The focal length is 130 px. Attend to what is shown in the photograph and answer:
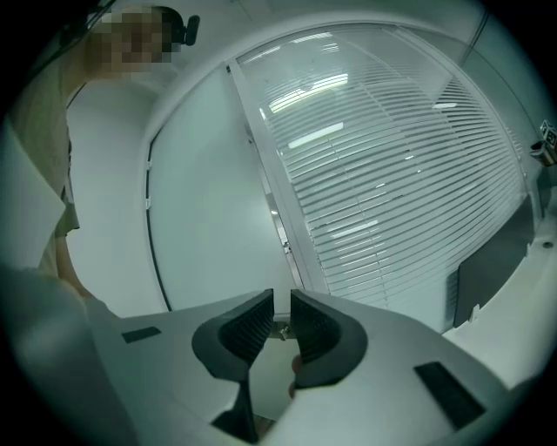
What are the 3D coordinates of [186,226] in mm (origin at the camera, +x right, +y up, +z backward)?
(-416, -8, -499)

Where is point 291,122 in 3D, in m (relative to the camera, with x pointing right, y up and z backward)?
(0.028, 0.318, -0.350)

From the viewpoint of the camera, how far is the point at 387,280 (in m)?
0.279

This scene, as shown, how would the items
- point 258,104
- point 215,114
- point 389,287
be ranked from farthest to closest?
point 215,114 > point 258,104 > point 389,287

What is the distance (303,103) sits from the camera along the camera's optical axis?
337mm

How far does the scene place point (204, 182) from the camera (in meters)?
0.467

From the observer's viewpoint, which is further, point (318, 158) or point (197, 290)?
point (197, 290)

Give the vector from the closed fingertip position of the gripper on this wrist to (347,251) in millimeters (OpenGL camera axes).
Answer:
(173, -16, -204)

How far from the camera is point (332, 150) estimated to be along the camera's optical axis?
12.51 inches

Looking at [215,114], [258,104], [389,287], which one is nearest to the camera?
[389,287]

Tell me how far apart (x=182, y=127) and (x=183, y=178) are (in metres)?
0.366

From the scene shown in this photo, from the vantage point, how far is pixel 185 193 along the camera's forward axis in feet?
1.656

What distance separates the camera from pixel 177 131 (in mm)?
568

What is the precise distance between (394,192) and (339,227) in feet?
0.573

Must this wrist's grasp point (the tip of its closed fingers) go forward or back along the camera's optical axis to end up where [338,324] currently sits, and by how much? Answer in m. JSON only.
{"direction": "back", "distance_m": 0.055}

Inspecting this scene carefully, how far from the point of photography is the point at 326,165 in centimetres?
32.3

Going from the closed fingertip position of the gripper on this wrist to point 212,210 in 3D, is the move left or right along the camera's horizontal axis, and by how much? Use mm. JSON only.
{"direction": "left", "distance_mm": 249}

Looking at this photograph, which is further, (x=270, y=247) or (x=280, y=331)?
(x=270, y=247)

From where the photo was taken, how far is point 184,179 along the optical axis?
510mm

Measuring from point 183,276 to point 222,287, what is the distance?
0.259 meters

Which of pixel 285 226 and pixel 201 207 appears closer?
pixel 285 226

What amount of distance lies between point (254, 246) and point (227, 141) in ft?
1.343

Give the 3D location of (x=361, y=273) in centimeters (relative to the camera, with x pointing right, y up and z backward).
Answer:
(20.6, -12.7, -30.0)

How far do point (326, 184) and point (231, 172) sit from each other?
12.67 inches

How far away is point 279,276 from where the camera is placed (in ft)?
1.229

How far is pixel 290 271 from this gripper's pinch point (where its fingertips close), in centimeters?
27.2

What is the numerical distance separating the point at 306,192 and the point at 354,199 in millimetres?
124
